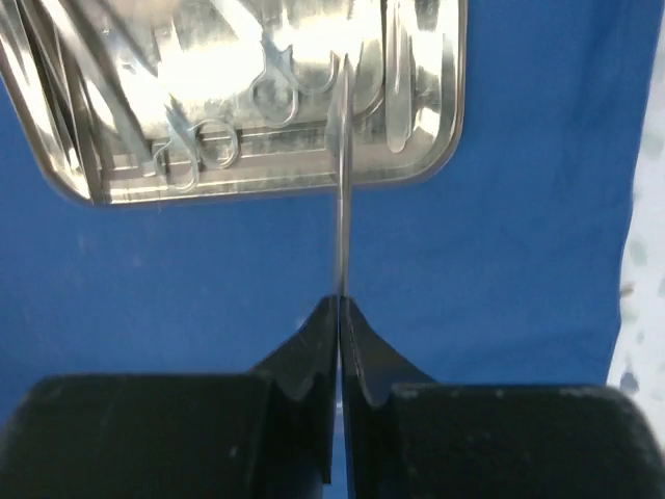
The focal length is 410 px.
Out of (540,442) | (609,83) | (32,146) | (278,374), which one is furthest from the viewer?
(32,146)

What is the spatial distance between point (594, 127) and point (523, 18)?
6.8cm

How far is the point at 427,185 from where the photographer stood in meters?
0.235

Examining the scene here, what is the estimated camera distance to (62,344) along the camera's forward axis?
30.0 cm

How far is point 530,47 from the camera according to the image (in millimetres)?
200

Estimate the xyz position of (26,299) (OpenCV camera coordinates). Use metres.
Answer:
(-0.223, 0.031, 0.287)

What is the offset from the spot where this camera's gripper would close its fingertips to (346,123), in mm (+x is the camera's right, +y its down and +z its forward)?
(4, -91, 74)

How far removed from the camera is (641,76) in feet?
0.656

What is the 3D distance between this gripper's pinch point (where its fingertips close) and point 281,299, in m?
0.128

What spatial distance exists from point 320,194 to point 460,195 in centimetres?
8.1

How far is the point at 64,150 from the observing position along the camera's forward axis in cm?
23.8

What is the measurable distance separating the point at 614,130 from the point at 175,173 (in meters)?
0.244

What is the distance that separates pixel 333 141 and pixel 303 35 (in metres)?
0.055

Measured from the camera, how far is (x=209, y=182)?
24.1cm

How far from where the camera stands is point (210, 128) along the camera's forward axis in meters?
0.229

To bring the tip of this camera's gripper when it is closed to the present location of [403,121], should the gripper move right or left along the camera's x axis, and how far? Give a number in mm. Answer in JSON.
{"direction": "right", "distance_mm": 36}

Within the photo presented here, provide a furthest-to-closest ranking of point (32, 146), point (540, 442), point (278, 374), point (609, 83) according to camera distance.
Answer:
1. point (32, 146)
2. point (609, 83)
3. point (278, 374)
4. point (540, 442)

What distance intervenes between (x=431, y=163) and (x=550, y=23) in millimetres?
86

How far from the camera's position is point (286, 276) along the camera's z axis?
10.39 inches

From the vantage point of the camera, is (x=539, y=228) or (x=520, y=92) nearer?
(x=520, y=92)

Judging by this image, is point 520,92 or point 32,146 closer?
point 520,92

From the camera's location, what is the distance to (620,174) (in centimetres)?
22.2

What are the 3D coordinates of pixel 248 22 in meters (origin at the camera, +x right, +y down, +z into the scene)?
(-0.047, -0.118, 0.205)

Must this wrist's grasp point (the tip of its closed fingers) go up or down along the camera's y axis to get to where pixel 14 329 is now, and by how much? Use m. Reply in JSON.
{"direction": "down", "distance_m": 0.036}

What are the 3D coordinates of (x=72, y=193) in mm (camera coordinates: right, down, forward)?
(-166, -38, 250)

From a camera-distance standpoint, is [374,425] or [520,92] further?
[520,92]

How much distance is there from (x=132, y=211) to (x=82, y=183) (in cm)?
3.2
